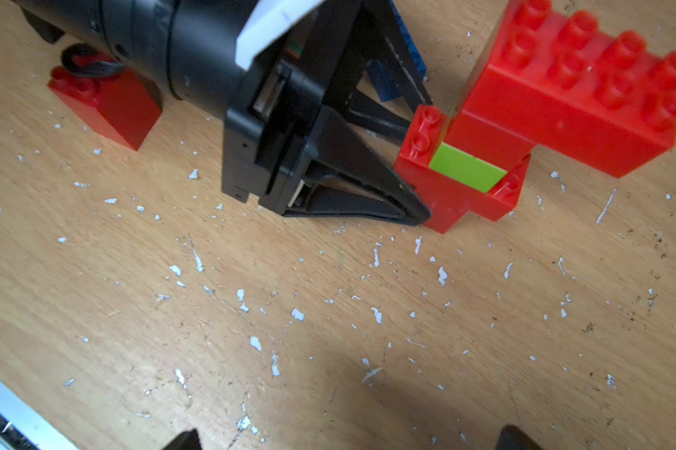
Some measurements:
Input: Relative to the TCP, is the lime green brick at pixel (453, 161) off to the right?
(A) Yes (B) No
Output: A
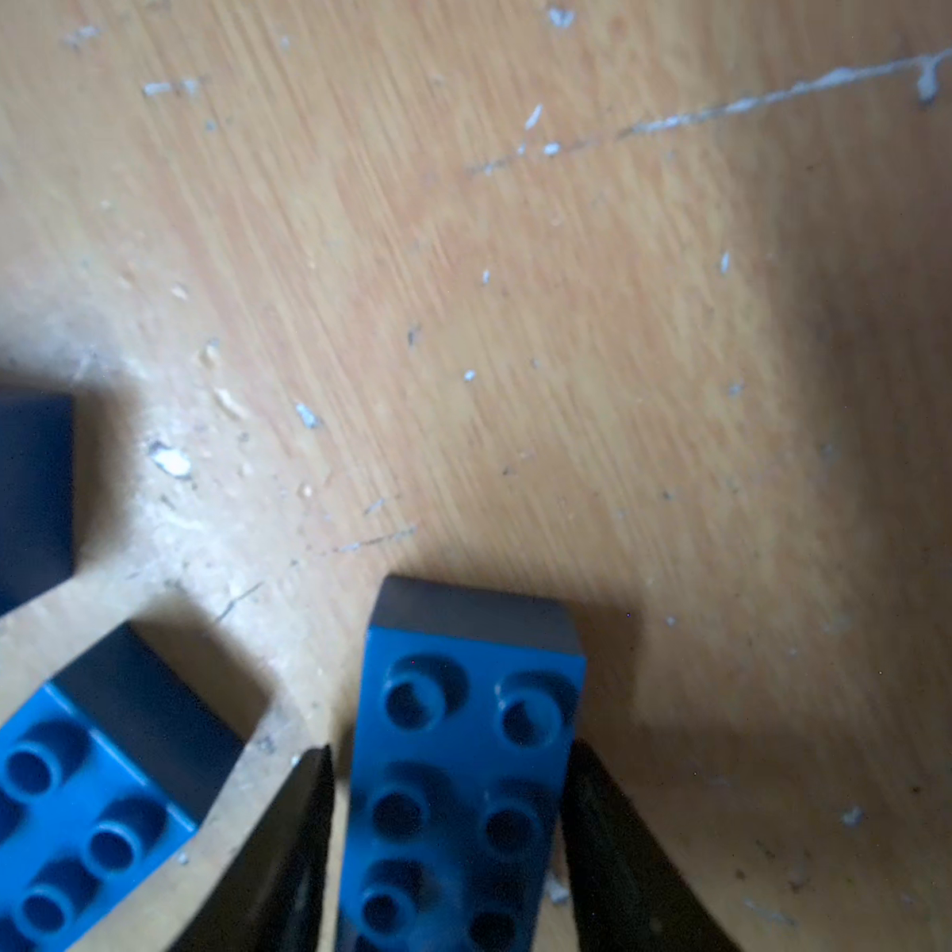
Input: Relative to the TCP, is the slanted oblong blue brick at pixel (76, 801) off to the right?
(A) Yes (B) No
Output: B
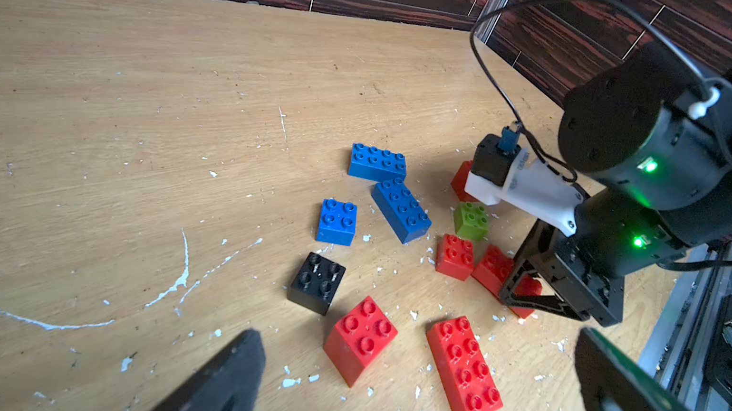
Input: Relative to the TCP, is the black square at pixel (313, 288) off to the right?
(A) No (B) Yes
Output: A
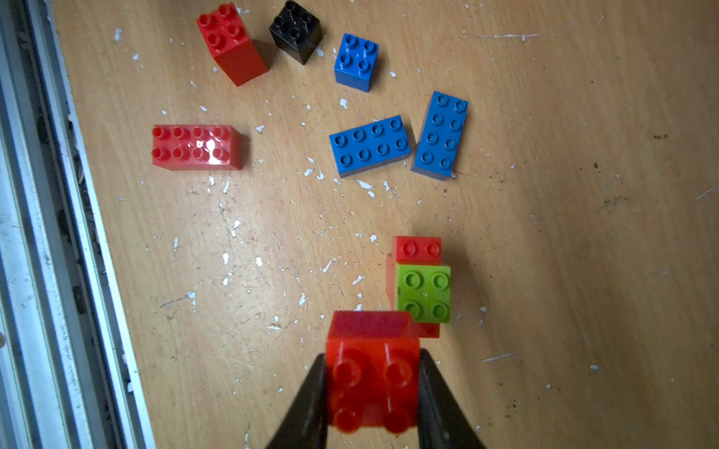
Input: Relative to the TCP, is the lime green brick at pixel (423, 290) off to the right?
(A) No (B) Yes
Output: B
